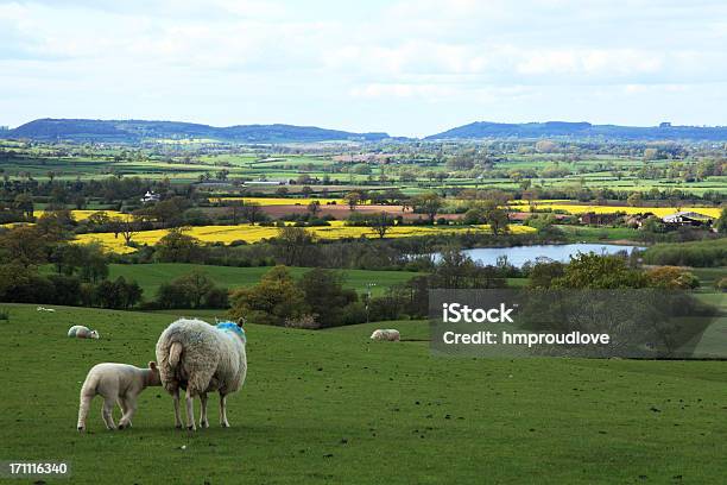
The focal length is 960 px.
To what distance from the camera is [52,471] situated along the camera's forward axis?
1429cm

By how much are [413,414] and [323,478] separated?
26.4 ft

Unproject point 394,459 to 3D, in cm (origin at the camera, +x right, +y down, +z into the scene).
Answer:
(54, 369, 1641)

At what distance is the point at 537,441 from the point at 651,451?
85.3 inches

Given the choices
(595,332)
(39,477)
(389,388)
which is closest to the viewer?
(39,477)

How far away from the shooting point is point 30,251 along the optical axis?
7950 centimetres

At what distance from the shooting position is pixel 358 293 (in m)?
74.4

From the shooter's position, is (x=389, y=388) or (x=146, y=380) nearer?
(x=146, y=380)

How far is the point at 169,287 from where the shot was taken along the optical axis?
2758 inches

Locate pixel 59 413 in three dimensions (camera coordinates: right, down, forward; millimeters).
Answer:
(-6369, 3577, 20203)

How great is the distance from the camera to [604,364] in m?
40.0

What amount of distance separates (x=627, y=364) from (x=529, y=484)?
27503 millimetres

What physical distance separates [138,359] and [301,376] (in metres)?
5.29

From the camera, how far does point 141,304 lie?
68.3m

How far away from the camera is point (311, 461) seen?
51.9ft

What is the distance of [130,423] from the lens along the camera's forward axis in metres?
18.4

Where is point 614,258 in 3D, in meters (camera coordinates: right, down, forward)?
(14.53, 0.93, 55.69)

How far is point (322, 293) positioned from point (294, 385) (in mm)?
39092

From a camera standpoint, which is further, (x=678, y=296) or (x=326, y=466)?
(x=678, y=296)

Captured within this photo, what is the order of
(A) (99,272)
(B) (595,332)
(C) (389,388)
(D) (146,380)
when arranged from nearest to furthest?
(D) (146,380), (C) (389,388), (B) (595,332), (A) (99,272)

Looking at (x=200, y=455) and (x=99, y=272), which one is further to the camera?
(x=99, y=272)

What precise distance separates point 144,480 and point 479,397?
554 inches

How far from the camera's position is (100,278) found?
7881 centimetres
